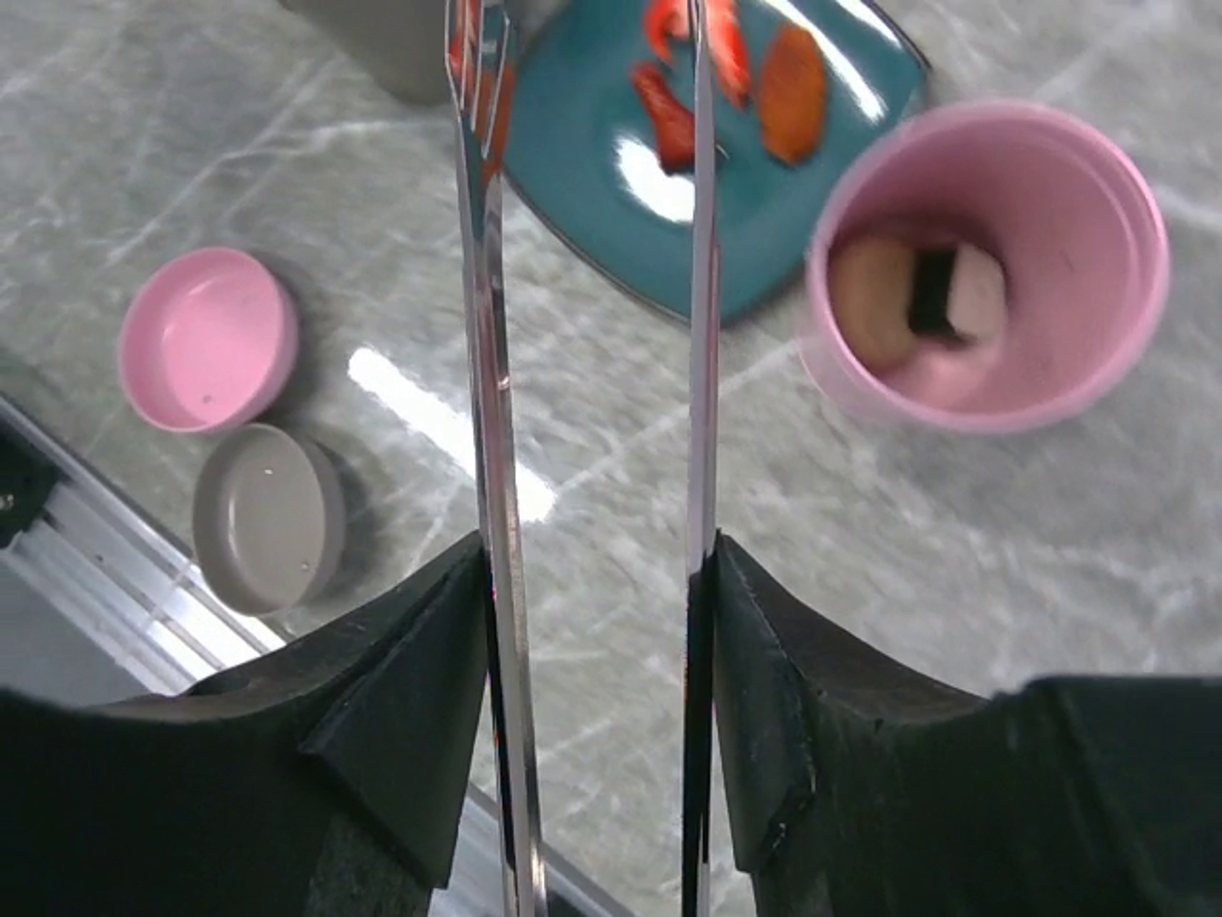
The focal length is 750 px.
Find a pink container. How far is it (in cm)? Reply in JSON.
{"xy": [1020, 180], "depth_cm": 27.6}
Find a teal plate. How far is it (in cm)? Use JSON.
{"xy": [583, 170], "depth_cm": 40.0}
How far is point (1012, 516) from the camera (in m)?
0.387
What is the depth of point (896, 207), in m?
0.307
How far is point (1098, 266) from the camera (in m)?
0.265
